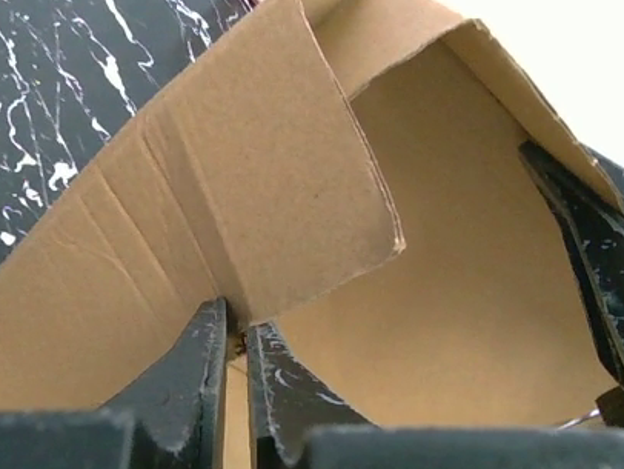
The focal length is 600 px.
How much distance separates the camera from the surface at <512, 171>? roughly 220 mm
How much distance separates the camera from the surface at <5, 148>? roughly 269 mm
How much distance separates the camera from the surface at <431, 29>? roughly 151 mm
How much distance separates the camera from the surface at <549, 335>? roughly 248 mm
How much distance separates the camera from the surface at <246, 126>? roughly 137 mm
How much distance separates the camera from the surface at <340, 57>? roughly 161 mm
